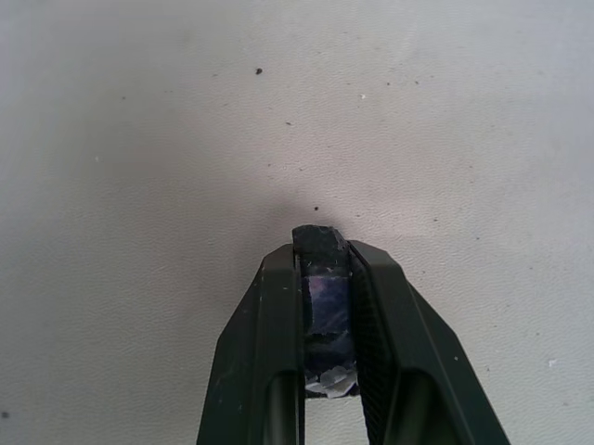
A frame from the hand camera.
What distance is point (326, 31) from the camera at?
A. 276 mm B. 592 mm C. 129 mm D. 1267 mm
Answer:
C
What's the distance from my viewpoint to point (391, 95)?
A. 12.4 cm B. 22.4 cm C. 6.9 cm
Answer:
A
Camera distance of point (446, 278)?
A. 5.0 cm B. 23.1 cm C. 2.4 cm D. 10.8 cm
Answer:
D
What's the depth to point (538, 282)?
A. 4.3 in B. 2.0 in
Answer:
A
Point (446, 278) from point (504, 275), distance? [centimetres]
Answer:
1.8 cm
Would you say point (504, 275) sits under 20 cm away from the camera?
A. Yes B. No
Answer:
A
